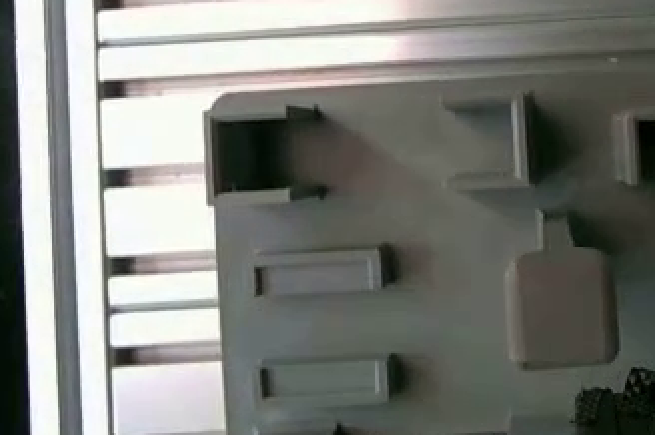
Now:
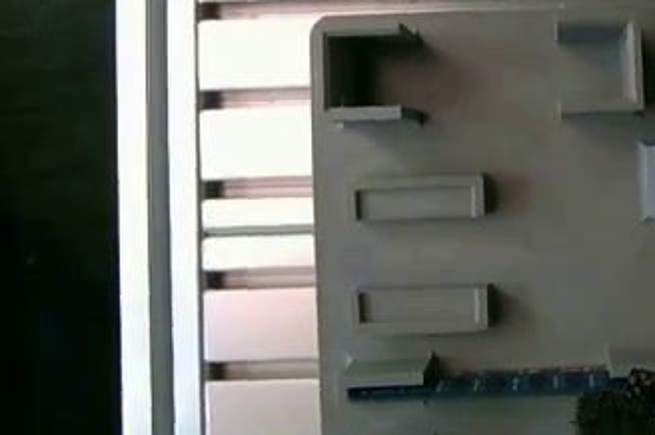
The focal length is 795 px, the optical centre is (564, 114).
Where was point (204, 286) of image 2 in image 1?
[112, 362]
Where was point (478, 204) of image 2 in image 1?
[375, 277]
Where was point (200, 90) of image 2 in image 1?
[104, 169]
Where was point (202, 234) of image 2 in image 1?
[109, 310]
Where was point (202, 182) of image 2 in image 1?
[108, 259]
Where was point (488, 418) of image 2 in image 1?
out of view
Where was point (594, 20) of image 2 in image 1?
[481, 99]
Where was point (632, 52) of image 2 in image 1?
[516, 131]
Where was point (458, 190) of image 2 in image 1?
[355, 264]
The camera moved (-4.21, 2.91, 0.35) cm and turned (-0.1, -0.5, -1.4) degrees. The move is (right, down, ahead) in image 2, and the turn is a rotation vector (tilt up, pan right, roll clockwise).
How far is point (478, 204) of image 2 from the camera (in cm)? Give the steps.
Same point in image 1: (375, 277)
Lens distortion: small
Corrected for the turn = (375, 277) rotated by (0.1, 0.5, 1.4) degrees = (378, 271)
Parallax in x = 378 − 478 = -100 px
Pixels from centre = 378 − 564 = -186 px
Depth = (focal length × move right − pixels from centre × move ahead) / parallax = (795 × (-4.21) − (-186) × 0.35) / (-100) = (-3346.95 − (-65.1)) / (-100) = -3281.85 / (-100) = 32.8 cm
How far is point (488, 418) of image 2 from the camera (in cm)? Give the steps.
Same point in image 1: out of view, so can't triangulate
Depth by eye ≈ 33.9 cm
